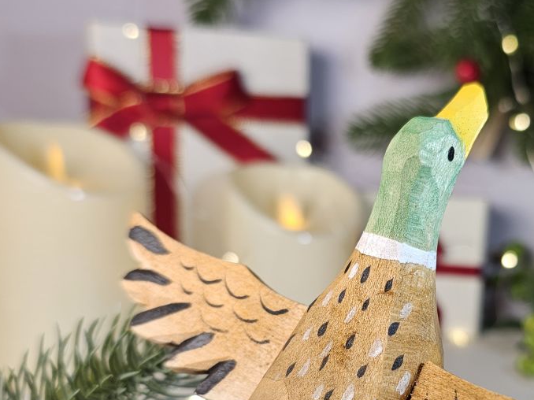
Planning a pinch grasp: is the white gift box located at (190, 144) narrower than the 0.053m finger gap? Return a boolean. -> false
Planning a pinch grasp: is the gift box located at (198, 112) narrower than the 0.2m finger gap? Return a boolean. -> true
